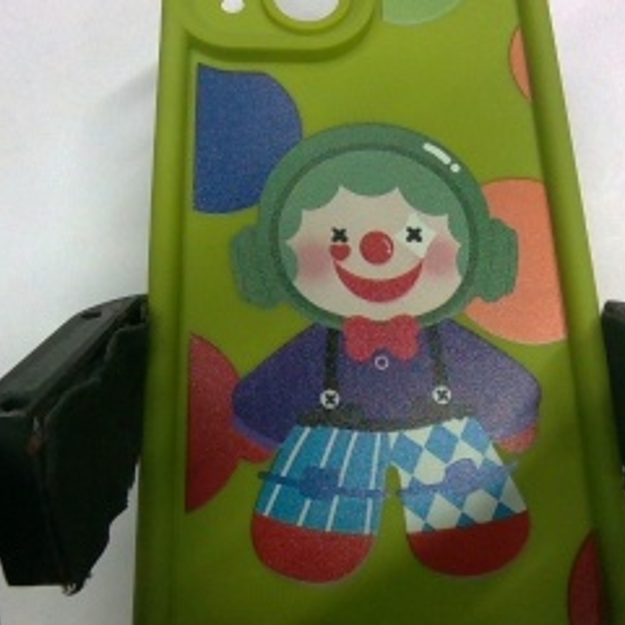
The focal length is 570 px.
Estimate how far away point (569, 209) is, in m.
0.09
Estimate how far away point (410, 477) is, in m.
0.08
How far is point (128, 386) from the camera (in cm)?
7.9
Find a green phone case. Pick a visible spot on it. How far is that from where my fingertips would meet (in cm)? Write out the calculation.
Where the fingertips would meet: pixel (368, 350), depth ≈ 11.4 cm
Green phone case: pixel (384, 475), depth ≈ 8.1 cm
Forward = object depth − fingertip depth = 8.1 − 11.4 = -3.3 cm
Right of the fingertips ≈ 0.0 cm
Down from the fingertips ≈ 1.6 cm
Straight-line distance = √(forward² + right² + down²) = √((-3.3)² + 0.0² + 1.6²) = 3.7 cm
